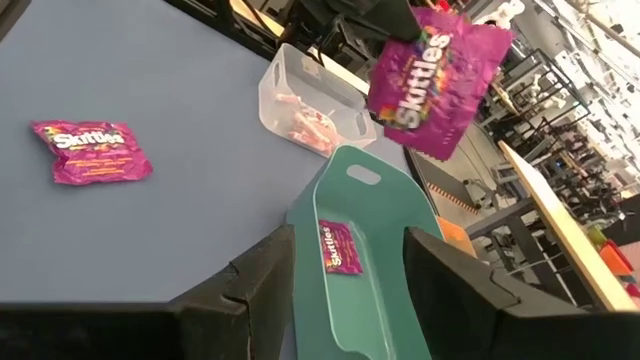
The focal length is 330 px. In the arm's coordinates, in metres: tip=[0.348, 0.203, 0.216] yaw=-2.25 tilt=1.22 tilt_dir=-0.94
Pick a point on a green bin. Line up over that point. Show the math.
Green bin: pixel (354, 314)
Going straight down, the gripper lands: below the picture
Gap right in the picture: about 0.205 m
Gap up in the picture: about 0.103 m
Picture right, in the arm's axes = (cos(yaw), sin(yaw)) = (cos(-2.25), sin(-2.25)) = (-0.628, -0.778)
Picture up, in the arm's axes = (-sin(yaw), cos(yaw)) = (0.778, -0.628)
Move = gap right * picture right + gap up * picture up = 0.205 * (-0.628, -0.778) + 0.103 * (0.778, -0.628) = (-0.049, -0.224) m
Goal = tip + move = (0.348, 0.203) + (-0.049, -0.224) = (0.299, -0.021) m
Distance to move = sqrt((-0.049)^2 + (-0.224)^2) = 0.229 m
Already lined up (within 0.02 m)? 0.229 >= 0.02, so no
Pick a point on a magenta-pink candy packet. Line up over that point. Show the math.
Magenta-pink candy packet: pixel (96, 149)
Going straight down, the gripper lands: below the picture
Gap right in the picture: about -0.123 m
Gap up in the picture: about 0.163 m
Picture right, in the arm's axes = (cos(yaw), sin(yaw)) = (cos(-2.25), sin(-2.25)) = (-0.628, -0.778)
Picture up, in the arm's axes = (-sin(yaw), cos(yaw)) = (0.778, -0.628)
Move = gap right * picture right + gap up * picture up = -0.123 * (-0.628, -0.778) + 0.163 * (0.778, -0.628) = (0.204, -0.007) m
Goal = tip + move = (0.348, 0.203) + (0.204, -0.007) = (0.552, 0.196) m
Distance to move = sqrt(0.204^2 + (-0.007)^2) = 0.204 m
Already lined up (within 0.02 m)? 0.204 >= 0.02, so no
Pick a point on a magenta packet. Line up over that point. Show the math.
Magenta packet: pixel (432, 74)
Going straight down, the gripper lands: below the picture
Gap right in the picture: about 0.042 m
Gap up in the picture: about 0.112 m
Picture right, in the arm's axes = (cos(yaw), sin(yaw)) = (cos(-2.25), sin(-2.25)) = (-0.628, -0.778)
Picture up, in the arm's axes = (-sin(yaw), cos(yaw)) = (0.778, -0.628)
Move = gap right * picture right + gap up * picture up = 0.042 * (-0.628, -0.778) + 0.112 * (0.778, -0.628) = (0.061, -0.103) m
Goal = tip + move = (0.348, 0.203) + (0.061, -0.103) = (0.409, 0.100) m
Distance to move = sqrt(0.061^2 + (-0.103)^2) = 0.120 m
Already lined up (within 0.02 m)? 0.120 >= 0.02, so no
